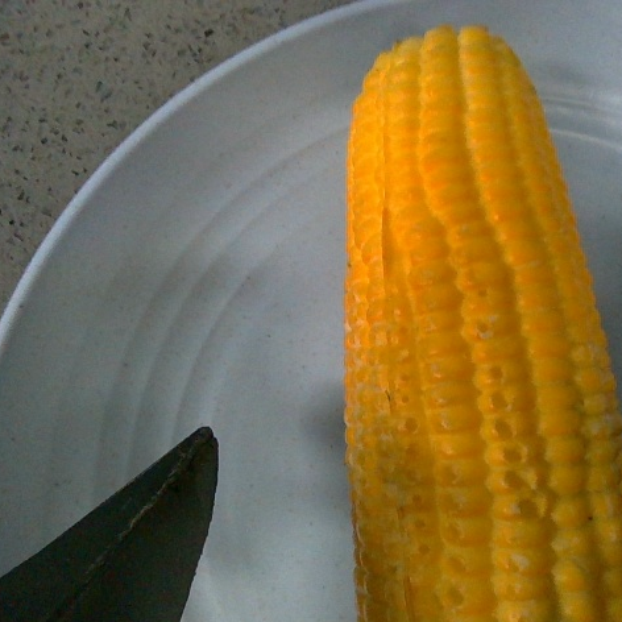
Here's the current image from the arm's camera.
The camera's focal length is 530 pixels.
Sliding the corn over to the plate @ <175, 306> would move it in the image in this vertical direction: up.
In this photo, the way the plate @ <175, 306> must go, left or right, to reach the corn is right.
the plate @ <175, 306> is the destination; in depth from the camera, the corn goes farther
